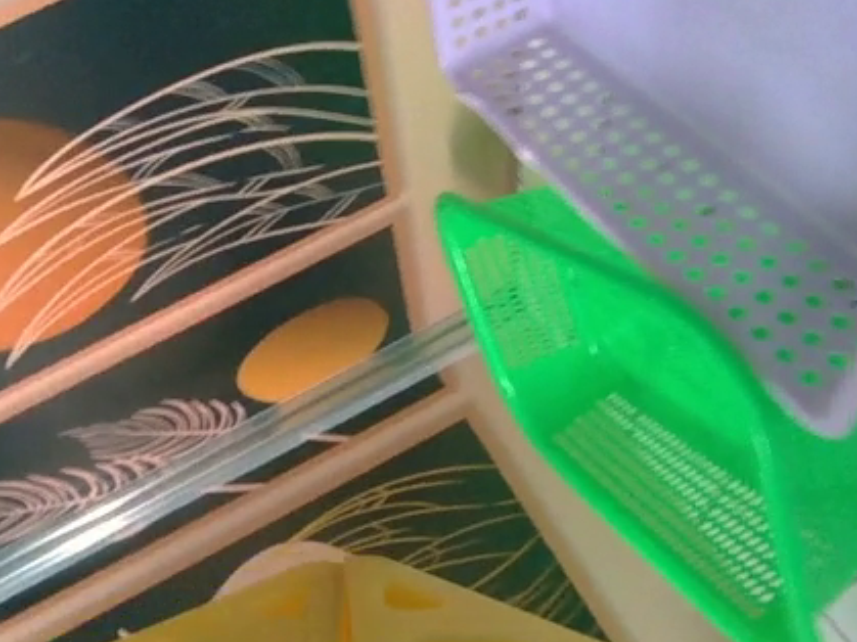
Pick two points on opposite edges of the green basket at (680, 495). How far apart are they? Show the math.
Actual size ≈ 34.4 cm
Opposite edges: (456, 197), (856, 578)
Size in the image = √((856 − 456)² + (578 − 197)²) = 552 px
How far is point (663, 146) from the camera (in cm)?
45.7
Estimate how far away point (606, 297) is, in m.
0.670
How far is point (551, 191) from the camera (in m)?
0.623
